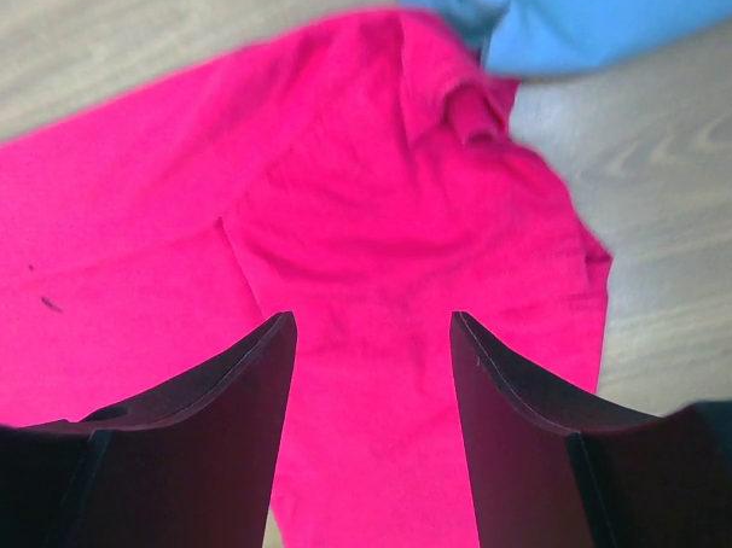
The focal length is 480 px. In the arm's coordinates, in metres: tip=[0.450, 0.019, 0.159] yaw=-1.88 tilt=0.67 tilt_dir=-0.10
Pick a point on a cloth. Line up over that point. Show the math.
Cloth: pixel (331, 174)
Where the gripper would land: (417, 243)
Offset right in the image ≈ -0.051 m
Offset up in the image ≈ 0.040 m
Image right, in the arm's axes = (cos(yaw), sin(yaw)) = (cos(-1.88), sin(-1.88)) = (-0.304, -0.953)
Image up, in the arm's axes = (-sin(yaw), cos(yaw)) = (0.953, -0.304)
Move = offset right · image right + offset up · image up = -0.051 · (-0.304, -0.953) + 0.040 · (0.953, -0.304) = (0.054, 0.036) m
Target = tip + move = (0.450, 0.019) + (0.054, 0.036) = (0.504, 0.055) m
Distance to move = √(0.054² + 0.036²) = 0.065 m
Lined up before the move (within 0.02 m)? 0.065 ≥ 0.02, so no
